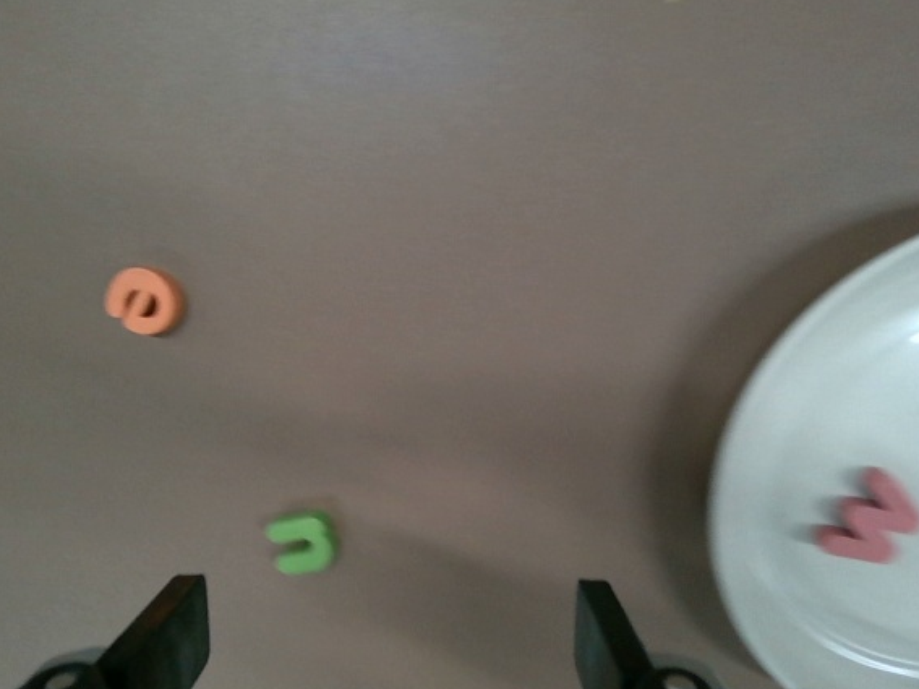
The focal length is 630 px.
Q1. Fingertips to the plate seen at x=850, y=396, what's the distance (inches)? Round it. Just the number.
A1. 7

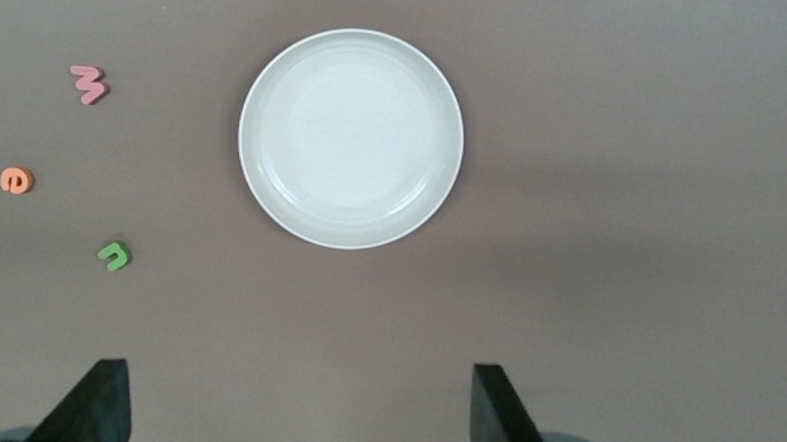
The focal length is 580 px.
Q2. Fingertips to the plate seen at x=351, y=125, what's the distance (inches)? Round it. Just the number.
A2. 15

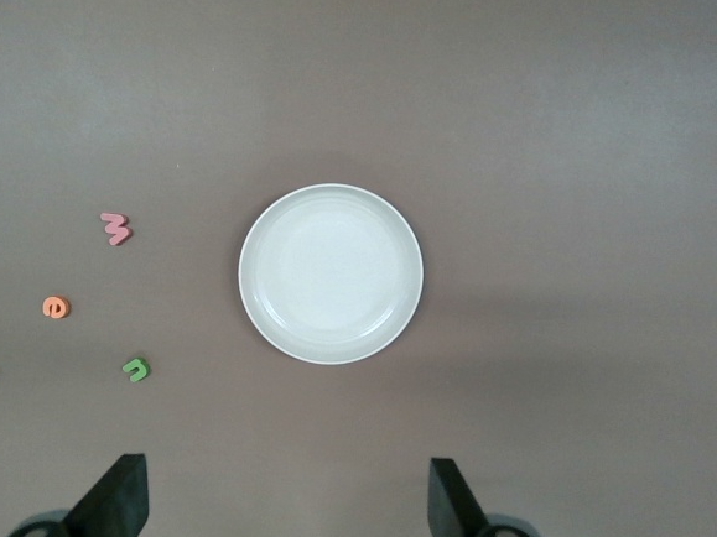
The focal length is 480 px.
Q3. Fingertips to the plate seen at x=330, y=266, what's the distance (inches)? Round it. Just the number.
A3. 15

